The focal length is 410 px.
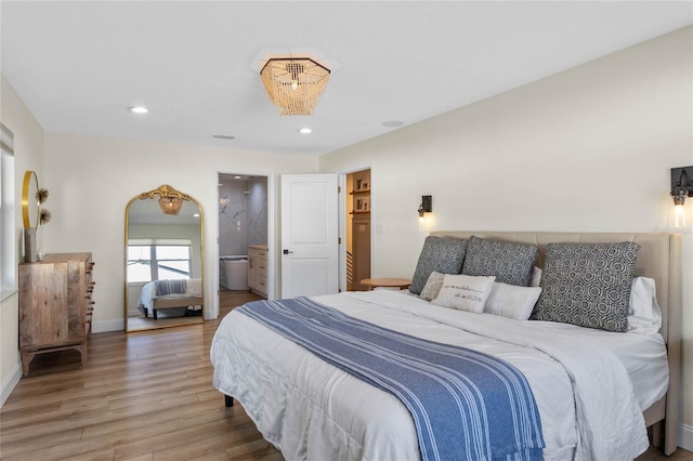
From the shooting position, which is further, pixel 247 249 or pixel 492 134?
pixel 247 249

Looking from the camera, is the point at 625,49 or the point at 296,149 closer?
the point at 625,49

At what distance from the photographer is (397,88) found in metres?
3.25

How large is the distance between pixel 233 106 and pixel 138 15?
1.59m

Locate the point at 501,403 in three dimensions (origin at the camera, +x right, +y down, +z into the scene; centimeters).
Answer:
(58, 64, 152)

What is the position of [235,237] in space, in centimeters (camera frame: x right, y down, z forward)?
(-238, 15, 881)

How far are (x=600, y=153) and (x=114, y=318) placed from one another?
210 inches

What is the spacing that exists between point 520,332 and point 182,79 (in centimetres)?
284

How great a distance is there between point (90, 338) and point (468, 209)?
4.33 meters

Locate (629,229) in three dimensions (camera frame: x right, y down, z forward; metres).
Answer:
(1.75, 0.00, 2.54)

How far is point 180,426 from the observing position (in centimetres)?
258

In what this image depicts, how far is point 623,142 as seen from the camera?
258 centimetres

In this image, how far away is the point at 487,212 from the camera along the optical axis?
3521 millimetres

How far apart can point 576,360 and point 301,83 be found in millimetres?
2249

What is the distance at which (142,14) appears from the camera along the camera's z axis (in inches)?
83.2

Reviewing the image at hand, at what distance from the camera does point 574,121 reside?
2857 mm

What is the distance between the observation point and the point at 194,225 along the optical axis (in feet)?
18.0

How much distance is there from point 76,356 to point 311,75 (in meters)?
3.54

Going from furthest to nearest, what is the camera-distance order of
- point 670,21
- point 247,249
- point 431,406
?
point 247,249 → point 670,21 → point 431,406

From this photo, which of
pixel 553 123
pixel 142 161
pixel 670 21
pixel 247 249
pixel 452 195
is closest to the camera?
pixel 670 21

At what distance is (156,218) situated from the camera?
5.30 metres

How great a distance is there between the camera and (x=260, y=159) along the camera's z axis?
5.91m

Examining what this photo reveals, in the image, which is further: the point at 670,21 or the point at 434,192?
the point at 434,192
